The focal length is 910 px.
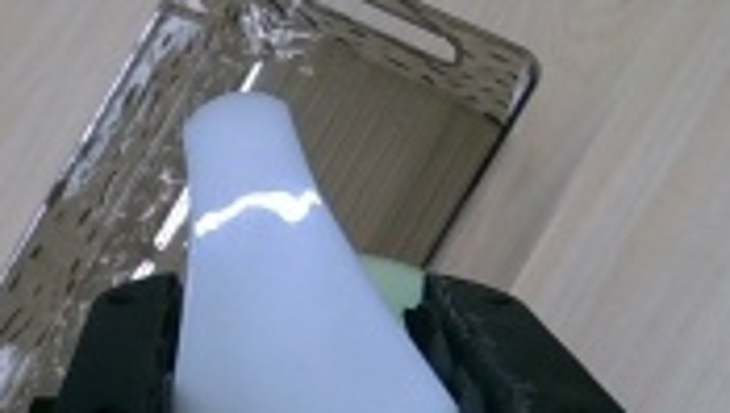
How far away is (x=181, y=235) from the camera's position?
17.44 inches

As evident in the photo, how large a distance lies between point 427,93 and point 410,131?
20 millimetres

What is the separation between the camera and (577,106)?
453 mm

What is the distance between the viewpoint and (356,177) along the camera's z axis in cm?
44.7

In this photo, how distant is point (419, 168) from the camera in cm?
44.8

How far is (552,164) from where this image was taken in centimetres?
44.6

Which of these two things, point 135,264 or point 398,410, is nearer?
point 398,410

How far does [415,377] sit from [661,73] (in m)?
0.392

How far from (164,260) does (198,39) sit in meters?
0.108

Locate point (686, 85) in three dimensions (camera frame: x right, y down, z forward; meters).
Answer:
(0.145, -0.054, 0.453)

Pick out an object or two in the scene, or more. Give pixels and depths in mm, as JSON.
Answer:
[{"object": "tray", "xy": [381, 118], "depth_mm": 454}]

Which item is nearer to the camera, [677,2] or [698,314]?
[698,314]

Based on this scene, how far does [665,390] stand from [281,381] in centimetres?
36.5

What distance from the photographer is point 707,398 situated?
0.419 meters

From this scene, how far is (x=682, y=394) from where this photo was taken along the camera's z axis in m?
0.420

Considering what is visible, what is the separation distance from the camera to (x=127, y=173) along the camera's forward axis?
1.418 ft

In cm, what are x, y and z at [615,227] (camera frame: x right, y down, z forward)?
(11.2, 1.1, 43.8)

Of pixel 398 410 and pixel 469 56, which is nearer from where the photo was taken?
pixel 398 410
